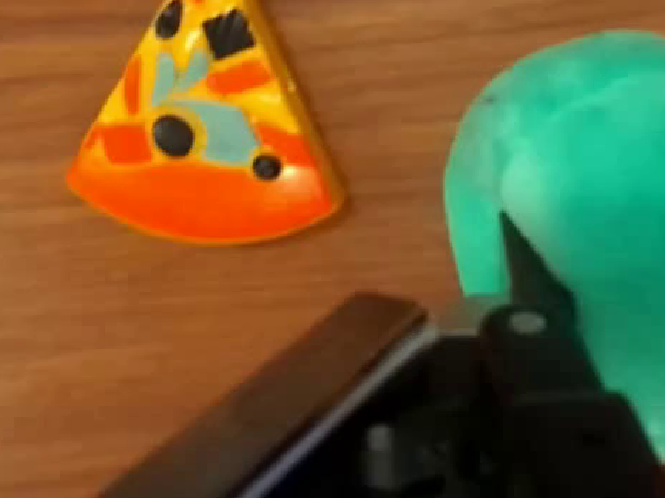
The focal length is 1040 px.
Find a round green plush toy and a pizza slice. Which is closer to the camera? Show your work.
Round green plush toy: at (607, 144), depth ≈ 15.2 cm
Pizza slice: at (202, 165), depth ≈ 23.5 cm
Depths: 15.2 < 23.5
Closer to the camera: round green plush toy
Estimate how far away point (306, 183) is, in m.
0.235
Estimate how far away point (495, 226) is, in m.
0.162
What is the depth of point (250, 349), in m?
0.259
